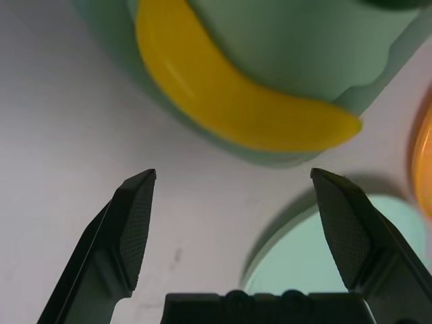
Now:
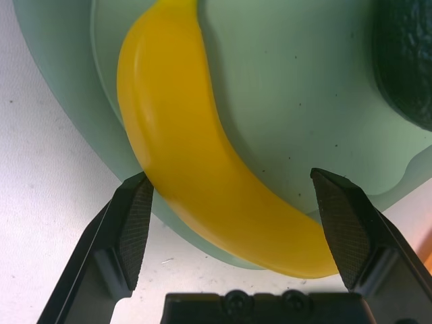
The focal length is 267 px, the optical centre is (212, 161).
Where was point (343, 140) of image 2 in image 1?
[325, 49]
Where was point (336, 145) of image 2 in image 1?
[321, 54]
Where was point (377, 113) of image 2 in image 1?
[347, 20]
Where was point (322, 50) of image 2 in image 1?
out of view
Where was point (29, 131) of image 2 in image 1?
[97, 100]
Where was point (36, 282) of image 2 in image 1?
hidden
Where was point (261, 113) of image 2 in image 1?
[260, 42]
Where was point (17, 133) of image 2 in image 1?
[89, 104]
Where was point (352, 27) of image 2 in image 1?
out of view
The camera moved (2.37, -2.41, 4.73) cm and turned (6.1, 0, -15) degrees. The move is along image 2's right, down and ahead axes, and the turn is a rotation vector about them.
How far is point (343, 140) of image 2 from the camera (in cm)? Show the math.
Match in image 1: (325, 49)
Lens distortion: small
With the camera's turn undone = (325, 49) rotated by (-6.1, 0, 15) degrees = (342, 112)
Disparity in y = 112 − 140 = -28 px
Pixels from centre = 112 − 161 = -49 px
Depth = (focal length × move down − pixels from centre × move ahead) / disparity = (267 × (-2.41) − (-49) × 4.73) / (-28) = (-643.47 − (-231.77)) / (-28) = -411.7 / (-28) = 14.7 cm
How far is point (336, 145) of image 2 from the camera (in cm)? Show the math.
Match in image 1: (321, 54)
Lens distortion: small
With the camera's turn undone = (321, 54) rotated by (-6.1, 0, 15) degrees = (337, 116)
Disparity in y = 116 − 145 = -29 px
Pixels from centre = 116 − 161 = -45 px
Depth = (focal length × move down − pixels from centre × move ahead) / disparity = (267 × (-2.41) − (-45) × 4.73) / (-29) = (-643.47 − (-212.85)) / (-29) = -430.62 / (-29) = 14.8 cm
